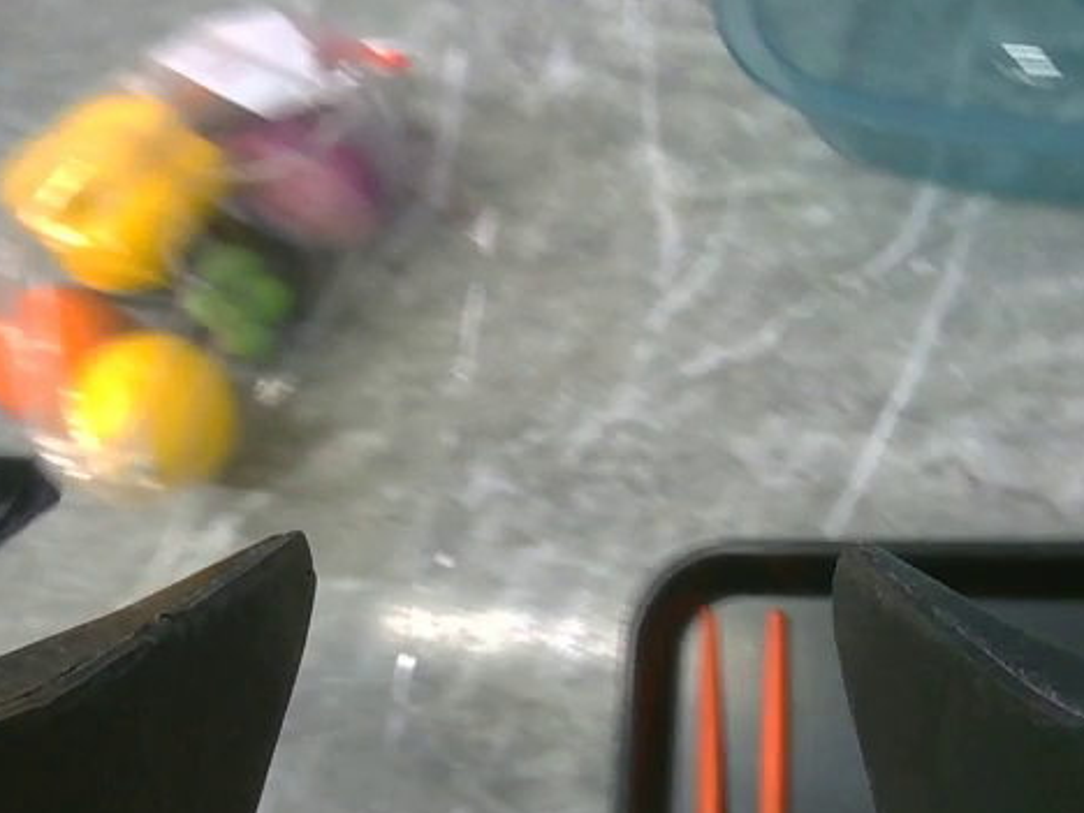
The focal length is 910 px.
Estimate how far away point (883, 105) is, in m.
0.326
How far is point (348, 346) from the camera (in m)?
0.446
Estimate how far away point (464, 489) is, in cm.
39.8
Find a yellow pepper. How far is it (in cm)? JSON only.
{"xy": [119, 184], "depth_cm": 36.4}
